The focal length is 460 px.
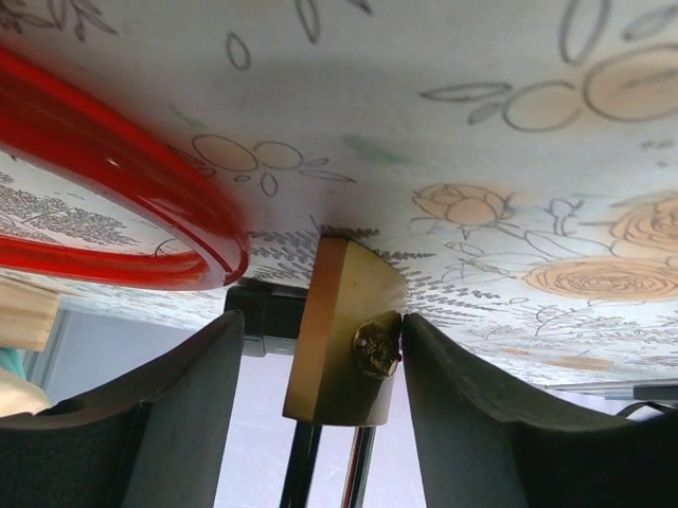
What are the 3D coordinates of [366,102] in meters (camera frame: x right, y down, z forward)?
(0.003, -0.019, 0.059)

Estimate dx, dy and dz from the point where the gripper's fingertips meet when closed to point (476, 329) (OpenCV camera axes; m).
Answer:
(0.071, 0.016, 0.070)

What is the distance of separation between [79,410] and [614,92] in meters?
0.08

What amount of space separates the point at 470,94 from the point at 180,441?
0.08m

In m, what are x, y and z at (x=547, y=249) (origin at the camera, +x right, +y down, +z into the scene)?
(0.046, -0.001, 0.100)

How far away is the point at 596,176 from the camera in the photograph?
67mm

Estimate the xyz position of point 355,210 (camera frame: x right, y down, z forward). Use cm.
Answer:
(0.3, -0.9, 9.6)

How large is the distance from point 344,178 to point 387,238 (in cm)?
3.2

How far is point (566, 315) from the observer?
0.16 meters

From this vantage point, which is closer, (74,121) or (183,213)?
(74,121)

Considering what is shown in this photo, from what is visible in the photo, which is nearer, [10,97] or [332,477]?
[10,97]

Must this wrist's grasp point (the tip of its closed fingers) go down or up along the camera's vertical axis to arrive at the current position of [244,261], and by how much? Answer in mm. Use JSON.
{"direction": "up", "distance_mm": 18}

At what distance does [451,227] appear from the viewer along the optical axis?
96mm

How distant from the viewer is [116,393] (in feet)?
0.26

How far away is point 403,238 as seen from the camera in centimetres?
10.8

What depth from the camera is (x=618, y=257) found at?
0.10m

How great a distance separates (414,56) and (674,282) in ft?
0.31

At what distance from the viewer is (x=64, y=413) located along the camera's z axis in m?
0.07

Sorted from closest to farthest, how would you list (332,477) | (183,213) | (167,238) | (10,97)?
1. (10,97)
2. (183,213)
3. (167,238)
4. (332,477)

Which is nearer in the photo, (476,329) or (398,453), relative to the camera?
(476,329)

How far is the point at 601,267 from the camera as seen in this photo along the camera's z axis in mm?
106

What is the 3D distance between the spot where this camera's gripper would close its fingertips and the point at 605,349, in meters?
0.15

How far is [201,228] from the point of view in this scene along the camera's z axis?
0.308ft

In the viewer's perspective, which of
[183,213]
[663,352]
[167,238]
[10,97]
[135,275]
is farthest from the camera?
[663,352]

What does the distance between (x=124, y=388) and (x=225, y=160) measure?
4.6 cm

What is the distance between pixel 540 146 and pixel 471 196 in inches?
0.76

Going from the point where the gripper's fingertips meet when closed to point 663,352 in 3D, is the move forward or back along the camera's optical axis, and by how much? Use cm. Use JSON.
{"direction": "forward", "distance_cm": 5.2}
